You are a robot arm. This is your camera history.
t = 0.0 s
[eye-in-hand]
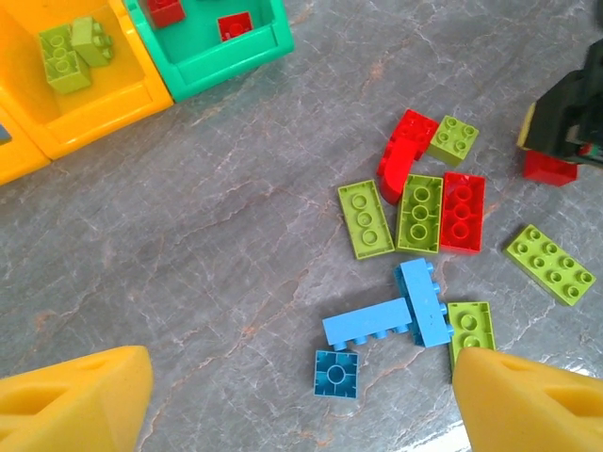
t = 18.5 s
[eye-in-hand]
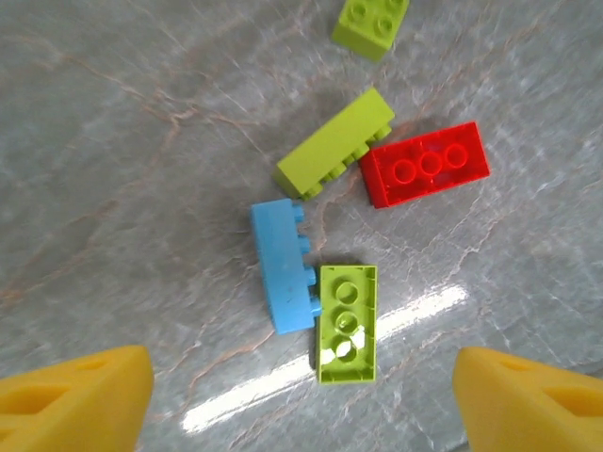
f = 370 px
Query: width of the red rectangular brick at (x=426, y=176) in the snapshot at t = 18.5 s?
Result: 3.2 centimeters
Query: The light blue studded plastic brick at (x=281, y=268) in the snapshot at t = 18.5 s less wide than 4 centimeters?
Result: yes
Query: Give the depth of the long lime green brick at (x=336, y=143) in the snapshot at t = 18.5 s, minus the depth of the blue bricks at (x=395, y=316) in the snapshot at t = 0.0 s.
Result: -9.0 centimeters
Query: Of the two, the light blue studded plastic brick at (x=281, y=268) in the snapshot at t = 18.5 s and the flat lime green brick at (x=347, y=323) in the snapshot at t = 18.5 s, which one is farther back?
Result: the flat lime green brick
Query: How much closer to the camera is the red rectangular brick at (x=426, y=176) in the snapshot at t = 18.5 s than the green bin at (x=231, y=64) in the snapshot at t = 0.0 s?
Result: 12.8 centimeters
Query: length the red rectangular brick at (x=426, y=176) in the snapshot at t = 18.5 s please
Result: 6.8 centimeters
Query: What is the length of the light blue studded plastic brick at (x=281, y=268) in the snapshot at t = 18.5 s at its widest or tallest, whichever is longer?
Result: 6.3 centimeters
